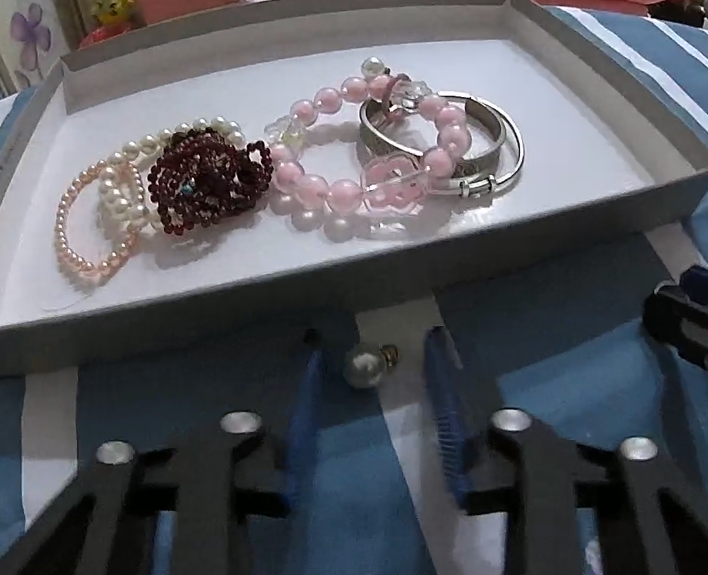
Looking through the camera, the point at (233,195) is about 0.16 m away.
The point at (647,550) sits 0.04 m from the camera.
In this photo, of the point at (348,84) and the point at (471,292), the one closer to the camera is the point at (471,292).
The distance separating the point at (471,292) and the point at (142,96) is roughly 0.22 m.
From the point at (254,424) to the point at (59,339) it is 0.08 m.
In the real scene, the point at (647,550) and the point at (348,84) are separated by 0.20 m, point to point.
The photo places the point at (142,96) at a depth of 0.22 m.
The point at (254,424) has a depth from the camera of 0.08 m.
